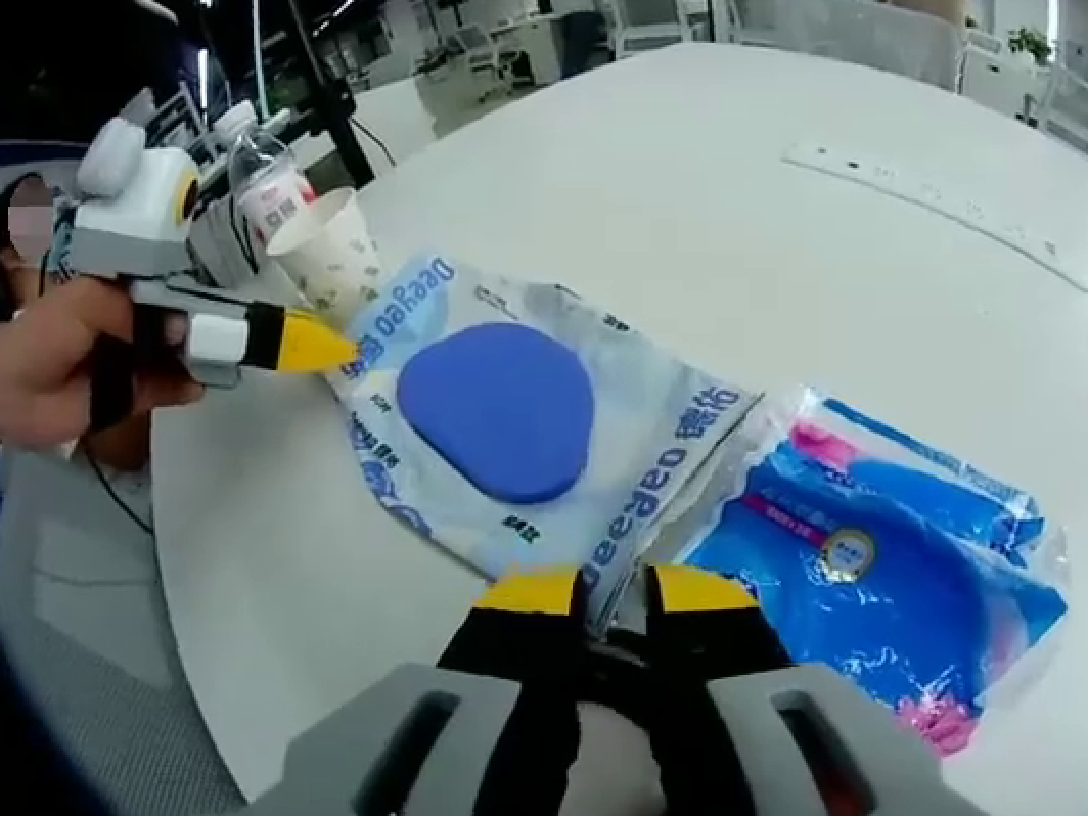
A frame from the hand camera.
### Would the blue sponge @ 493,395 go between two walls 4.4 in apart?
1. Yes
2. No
1. Yes

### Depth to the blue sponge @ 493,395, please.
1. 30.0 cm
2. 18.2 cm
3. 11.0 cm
2. 18.2 cm

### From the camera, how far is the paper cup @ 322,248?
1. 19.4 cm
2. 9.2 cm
1. 19.4 cm

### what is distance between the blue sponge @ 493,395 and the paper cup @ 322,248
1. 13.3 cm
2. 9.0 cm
1. 13.3 cm

